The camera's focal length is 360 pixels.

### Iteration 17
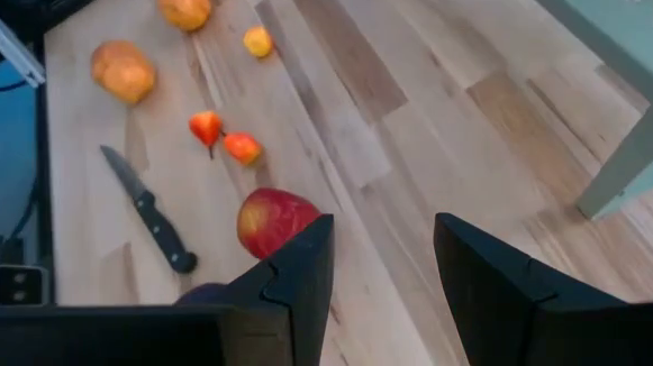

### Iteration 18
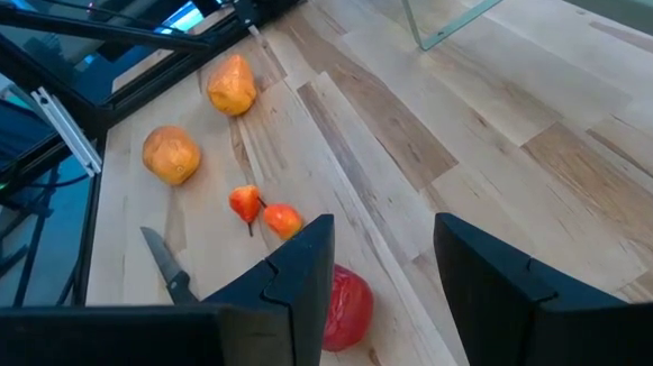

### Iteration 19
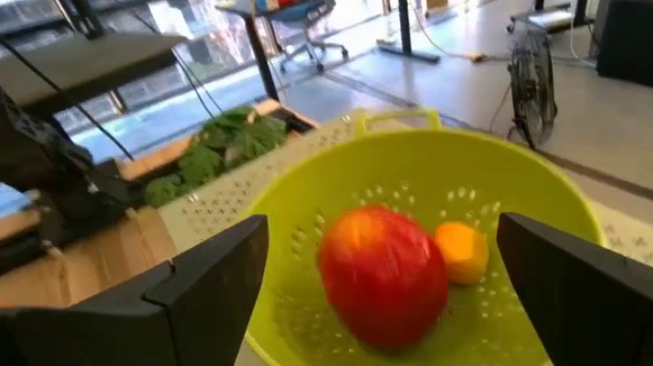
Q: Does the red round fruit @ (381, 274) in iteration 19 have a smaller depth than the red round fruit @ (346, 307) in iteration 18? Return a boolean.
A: true
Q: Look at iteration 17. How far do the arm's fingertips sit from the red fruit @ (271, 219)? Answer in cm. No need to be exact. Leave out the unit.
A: 17
